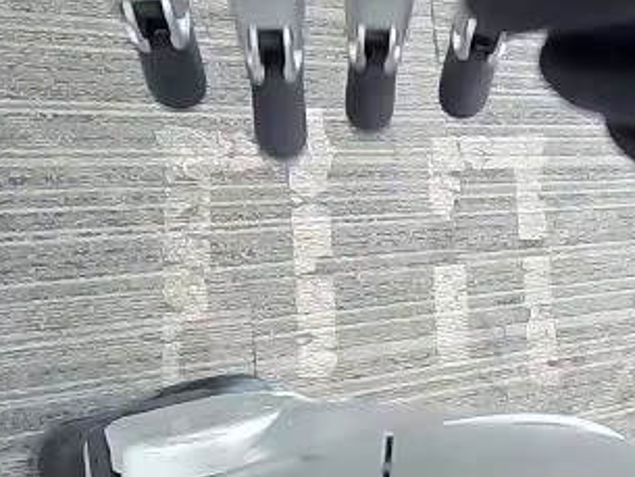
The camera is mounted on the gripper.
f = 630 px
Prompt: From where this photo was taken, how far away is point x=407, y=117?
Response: 71.7 cm

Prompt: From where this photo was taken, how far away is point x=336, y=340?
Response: 67.6 cm

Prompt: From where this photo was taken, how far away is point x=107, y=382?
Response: 64.2 cm

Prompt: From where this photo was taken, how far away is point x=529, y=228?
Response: 73.8 cm

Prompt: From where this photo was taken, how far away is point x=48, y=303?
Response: 63.6 cm

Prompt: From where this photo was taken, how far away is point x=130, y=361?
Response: 64.3 cm

